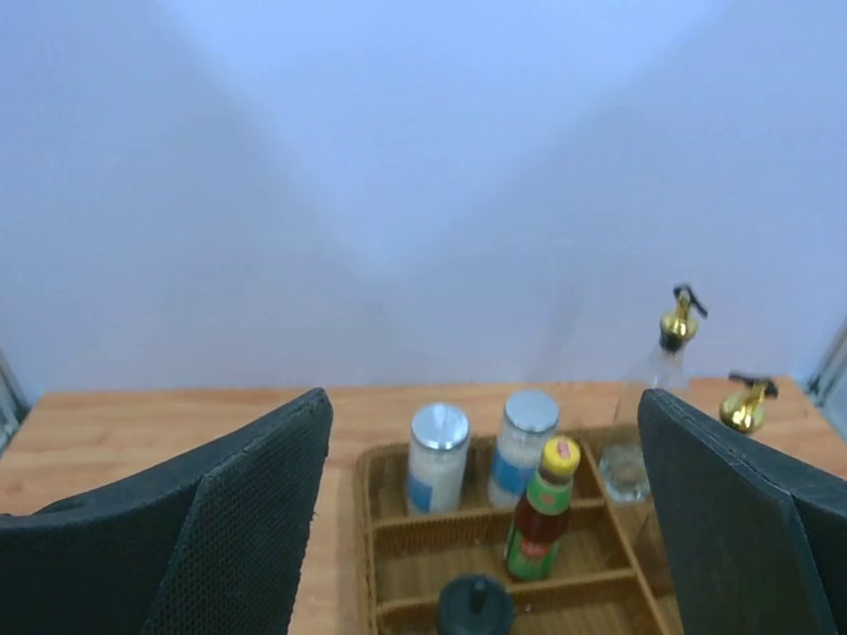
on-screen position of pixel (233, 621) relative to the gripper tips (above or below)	below
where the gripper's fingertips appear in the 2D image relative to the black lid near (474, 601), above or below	above
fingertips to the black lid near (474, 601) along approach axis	3.8 cm
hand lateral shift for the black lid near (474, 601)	1.3 cm left
